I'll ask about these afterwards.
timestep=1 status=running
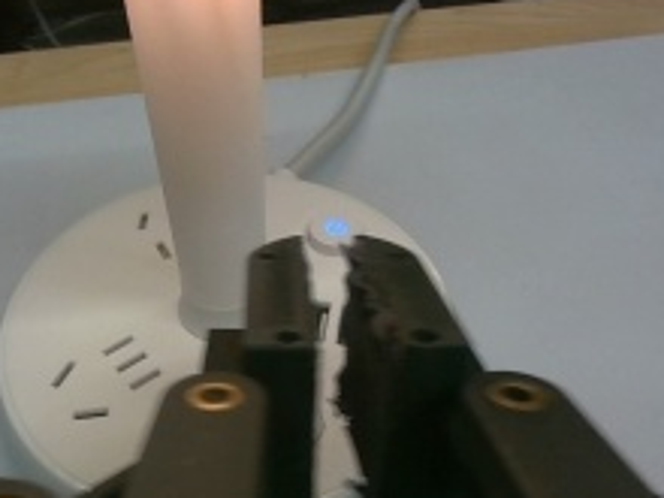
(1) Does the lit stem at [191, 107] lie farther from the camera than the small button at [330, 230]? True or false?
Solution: False.
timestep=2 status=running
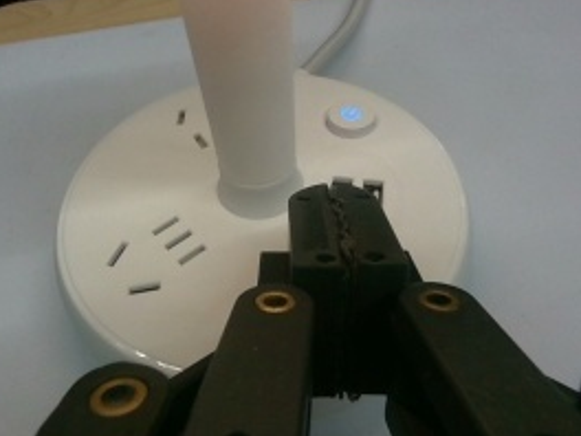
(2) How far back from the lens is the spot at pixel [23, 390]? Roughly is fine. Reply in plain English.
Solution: From the look of it, the spot at pixel [23, 390] is 134 mm from the camera.
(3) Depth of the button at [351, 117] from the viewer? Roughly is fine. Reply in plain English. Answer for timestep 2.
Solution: Looking through the camera, the button at [351, 117] is about 151 mm away.
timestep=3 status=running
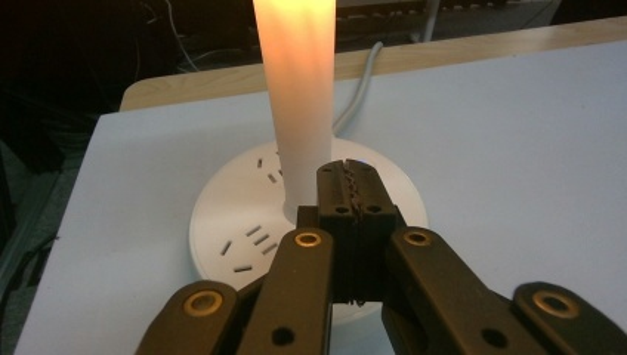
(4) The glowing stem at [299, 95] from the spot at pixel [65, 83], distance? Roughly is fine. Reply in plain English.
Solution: Between the glowing stem at [299, 95] and the spot at pixel [65, 83], the distance is 1385 mm.
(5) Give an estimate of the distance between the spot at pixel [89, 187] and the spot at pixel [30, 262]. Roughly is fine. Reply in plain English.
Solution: The direct distance between the spot at pixel [89, 187] and the spot at pixel [30, 262] works out to 1096 mm.
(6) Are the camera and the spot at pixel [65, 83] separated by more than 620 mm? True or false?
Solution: True.
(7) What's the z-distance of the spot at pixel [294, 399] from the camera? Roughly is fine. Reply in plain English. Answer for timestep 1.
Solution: The spot at pixel [294, 399] has a depth from the camera of 78 mm.
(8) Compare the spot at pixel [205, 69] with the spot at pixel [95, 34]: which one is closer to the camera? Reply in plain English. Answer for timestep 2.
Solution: When the spot at pixel [205, 69] and the spot at pixel [95, 34] are compared by distance to the camera, the closer is the spot at pixel [205, 69].
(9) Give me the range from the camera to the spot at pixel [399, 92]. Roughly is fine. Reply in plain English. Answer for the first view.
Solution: The spot at pixel [399, 92] is at a depth of 304 mm.
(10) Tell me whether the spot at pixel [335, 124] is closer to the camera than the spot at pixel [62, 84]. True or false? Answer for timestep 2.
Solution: True.
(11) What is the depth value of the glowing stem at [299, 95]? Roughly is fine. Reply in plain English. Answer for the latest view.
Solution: The distance between the lens and the glowing stem at [299, 95] is 103 mm.
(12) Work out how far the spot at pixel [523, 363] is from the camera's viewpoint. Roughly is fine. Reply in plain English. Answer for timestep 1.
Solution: The spot at pixel [523, 363] is at a depth of 196 mm.
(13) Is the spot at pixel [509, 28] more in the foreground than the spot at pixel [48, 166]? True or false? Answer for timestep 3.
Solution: False.
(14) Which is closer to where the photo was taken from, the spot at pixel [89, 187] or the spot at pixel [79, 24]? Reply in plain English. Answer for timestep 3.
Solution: From the camera's viewpoint, the closer of the spot at pixel [89, 187] and the spot at pixel [79, 24] is the spot at pixel [89, 187].
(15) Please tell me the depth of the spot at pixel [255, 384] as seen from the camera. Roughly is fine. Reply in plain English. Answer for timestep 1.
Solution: The image puts the spot at pixel [255, 384] at a depth of 74 mm.
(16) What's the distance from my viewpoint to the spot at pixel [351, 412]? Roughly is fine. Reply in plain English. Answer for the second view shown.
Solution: In camera coordinates, the spot at pixel [351, 412] has a depth of 125 mm.
